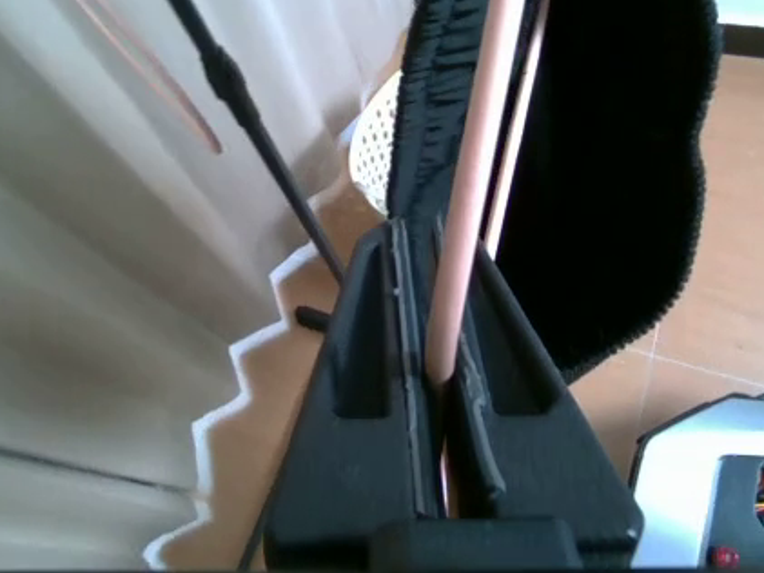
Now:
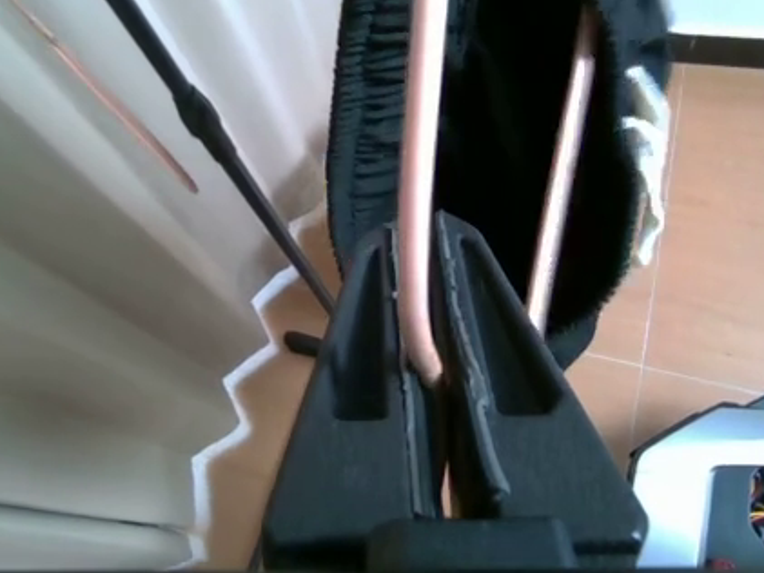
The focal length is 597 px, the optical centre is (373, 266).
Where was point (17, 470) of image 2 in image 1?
[27, 424]
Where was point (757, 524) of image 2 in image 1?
[761, 516]
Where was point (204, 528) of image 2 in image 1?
[207, 492]
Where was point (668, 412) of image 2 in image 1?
[677, 401]
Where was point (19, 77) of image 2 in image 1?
[41, 28]
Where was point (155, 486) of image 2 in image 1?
[159, 448]
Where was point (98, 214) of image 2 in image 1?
[115, 174]
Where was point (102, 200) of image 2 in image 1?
[120, 160]
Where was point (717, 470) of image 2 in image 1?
[725, 459]
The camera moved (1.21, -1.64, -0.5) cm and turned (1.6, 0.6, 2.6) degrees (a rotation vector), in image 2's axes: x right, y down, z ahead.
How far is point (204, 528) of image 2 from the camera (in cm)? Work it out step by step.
In image 1: (207, 492)
Lens distortion: small
Without the rotation = (207, 492) rotated by (-1.6, -0.6, -2.6) degrees = (209, 520)
Shift in y = 520 - 528 = -8 px, too small to triangulate
Depth ≈ 121.3 cm
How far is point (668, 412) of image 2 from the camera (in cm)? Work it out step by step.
In image 1: (677, 401)
Lens distortion: small
Without the rotation = (677, 401) rotated by (-1.6, -0.6, -2.6) degrees = (677, 404)
Shift in x = 677 - 668 = 9 px, too small to triangulate
Depth ≈ 113.4 cm
